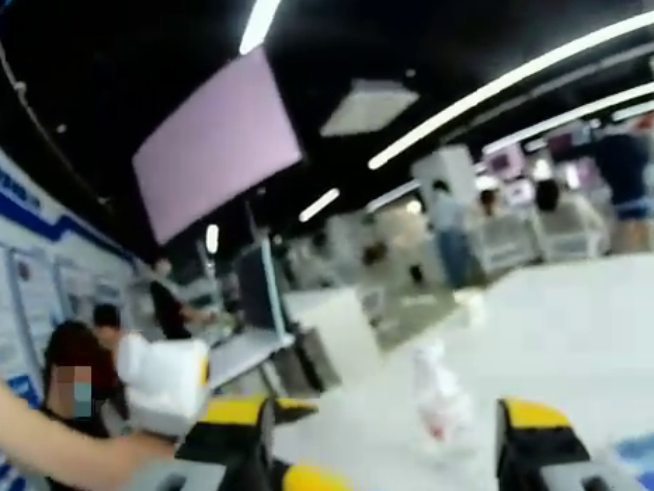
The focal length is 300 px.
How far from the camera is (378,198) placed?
5.432m

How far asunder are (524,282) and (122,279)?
4.991 m

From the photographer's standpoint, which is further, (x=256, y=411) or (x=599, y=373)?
(x=599, y=373)

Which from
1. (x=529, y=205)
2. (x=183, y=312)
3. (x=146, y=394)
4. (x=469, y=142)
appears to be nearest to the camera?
(x=146, y=394)

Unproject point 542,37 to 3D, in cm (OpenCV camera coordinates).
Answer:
(236.0, -261.5, 218.6)

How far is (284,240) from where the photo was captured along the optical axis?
535.9cm

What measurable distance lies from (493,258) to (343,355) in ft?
5.694

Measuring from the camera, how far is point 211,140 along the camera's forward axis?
713 millimetres

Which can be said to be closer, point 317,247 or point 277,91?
point 277,91

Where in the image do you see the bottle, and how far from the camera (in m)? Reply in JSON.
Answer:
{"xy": [442, 397], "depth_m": 0.256}

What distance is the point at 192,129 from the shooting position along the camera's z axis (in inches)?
28.73

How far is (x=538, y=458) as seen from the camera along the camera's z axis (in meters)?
0.049

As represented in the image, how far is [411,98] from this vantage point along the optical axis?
3.083 m

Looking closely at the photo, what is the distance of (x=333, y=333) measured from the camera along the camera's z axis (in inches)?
81.33

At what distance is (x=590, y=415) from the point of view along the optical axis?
0.212 meters

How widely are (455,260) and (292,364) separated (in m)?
2.382

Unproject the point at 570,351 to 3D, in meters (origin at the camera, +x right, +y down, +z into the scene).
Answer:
(0.413, 0.180, 0.361)

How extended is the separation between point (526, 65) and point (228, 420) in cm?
419.3
